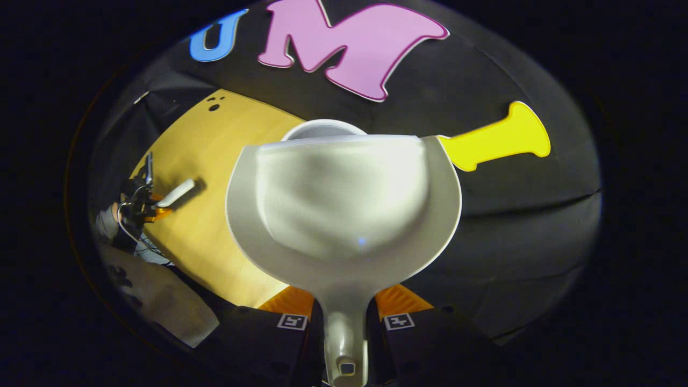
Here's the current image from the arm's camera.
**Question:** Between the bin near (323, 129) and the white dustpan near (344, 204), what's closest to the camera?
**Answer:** The white dustpan

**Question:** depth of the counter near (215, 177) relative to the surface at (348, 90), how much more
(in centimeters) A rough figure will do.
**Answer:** 11 cm

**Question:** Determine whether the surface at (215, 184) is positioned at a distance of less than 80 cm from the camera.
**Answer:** Yep

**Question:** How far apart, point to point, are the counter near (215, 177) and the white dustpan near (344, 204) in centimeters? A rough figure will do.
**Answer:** 51 cm

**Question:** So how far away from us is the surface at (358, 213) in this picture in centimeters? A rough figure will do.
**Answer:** 17 cm

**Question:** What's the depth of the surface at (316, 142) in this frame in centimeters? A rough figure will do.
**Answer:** 17 cm

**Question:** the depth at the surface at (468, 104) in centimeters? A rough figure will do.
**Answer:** 21 cm

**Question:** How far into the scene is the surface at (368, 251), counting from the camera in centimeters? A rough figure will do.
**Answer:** 15 cm

